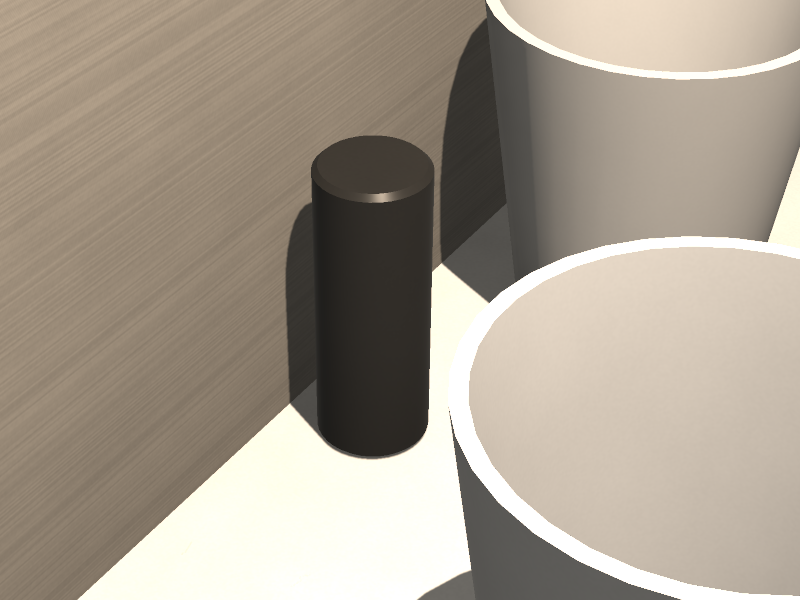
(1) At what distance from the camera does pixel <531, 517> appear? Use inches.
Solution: 9.1 inches
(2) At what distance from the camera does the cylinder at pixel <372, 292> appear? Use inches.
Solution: 14.1 inches
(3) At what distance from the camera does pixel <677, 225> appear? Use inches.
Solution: 14.8 inches
